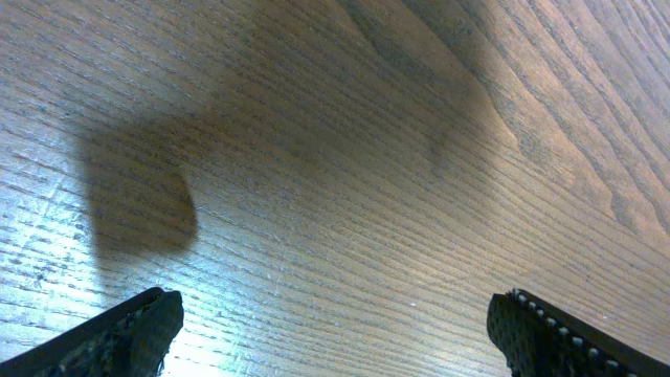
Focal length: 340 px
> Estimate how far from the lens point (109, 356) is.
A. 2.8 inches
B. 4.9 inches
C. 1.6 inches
A. 2.8 inches
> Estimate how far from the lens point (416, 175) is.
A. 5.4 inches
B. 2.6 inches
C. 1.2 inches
A. 5.4 inches
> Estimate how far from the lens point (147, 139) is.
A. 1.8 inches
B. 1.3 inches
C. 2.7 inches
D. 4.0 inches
D. 4.0 inches
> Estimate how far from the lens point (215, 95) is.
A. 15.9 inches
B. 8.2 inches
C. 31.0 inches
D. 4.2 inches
D. 4.2 inches
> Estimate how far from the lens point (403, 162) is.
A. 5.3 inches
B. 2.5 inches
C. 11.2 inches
A. 5.3 inches
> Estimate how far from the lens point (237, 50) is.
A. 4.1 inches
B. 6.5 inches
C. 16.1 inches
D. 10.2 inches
A. 4.1 inches
